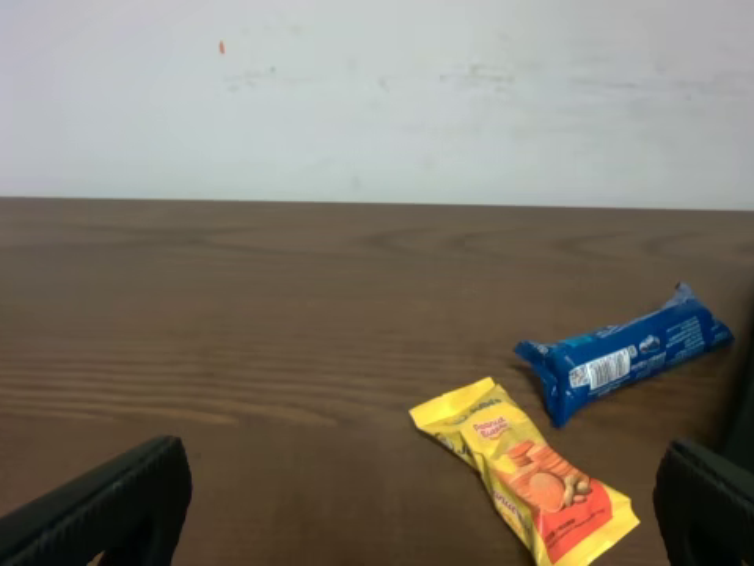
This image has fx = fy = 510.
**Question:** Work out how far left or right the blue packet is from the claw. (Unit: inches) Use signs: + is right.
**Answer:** +5.0

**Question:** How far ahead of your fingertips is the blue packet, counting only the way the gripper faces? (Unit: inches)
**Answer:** 8.0

